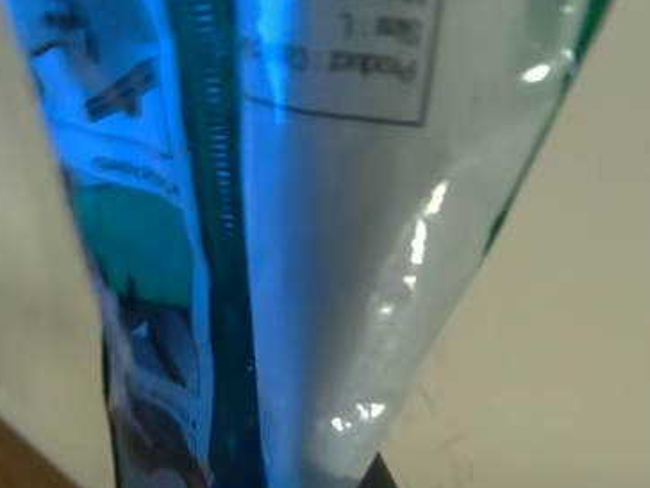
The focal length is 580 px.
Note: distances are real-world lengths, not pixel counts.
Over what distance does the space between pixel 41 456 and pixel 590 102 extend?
306 mm

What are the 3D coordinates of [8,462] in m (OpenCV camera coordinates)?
(-0.154, 0.106, 0.272)

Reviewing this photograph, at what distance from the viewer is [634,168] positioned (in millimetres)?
225

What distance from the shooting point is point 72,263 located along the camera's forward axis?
21.6 centimetres

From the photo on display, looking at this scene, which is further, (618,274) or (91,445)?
(91,445)

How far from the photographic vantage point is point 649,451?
36.1 cm

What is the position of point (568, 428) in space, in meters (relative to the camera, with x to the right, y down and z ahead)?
(0.139, 0.105, 0.337)

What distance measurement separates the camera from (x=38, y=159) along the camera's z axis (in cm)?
18.7

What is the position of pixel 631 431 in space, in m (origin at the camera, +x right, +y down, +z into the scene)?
(0.178, 0.109, 0.344)

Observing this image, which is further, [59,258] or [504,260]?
[504,260]

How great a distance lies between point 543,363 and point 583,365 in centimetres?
2.2

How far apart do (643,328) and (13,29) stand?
291 millimetres

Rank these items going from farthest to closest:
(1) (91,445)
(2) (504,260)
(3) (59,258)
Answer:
(1) (91,445) → (2) (504,260) → (3) (59,258)

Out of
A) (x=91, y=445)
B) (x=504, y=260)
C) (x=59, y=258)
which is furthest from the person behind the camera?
(x=91, y=445)

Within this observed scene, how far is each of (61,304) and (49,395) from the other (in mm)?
63

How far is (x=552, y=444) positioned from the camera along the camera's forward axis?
348 millimetres

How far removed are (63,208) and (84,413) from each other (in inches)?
4.89

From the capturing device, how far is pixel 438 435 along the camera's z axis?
33.0cm

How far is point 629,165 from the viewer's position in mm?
223

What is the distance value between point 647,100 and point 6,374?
0.919ft

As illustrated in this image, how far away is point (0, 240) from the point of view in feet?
0.67

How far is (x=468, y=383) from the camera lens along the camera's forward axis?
30.1cm
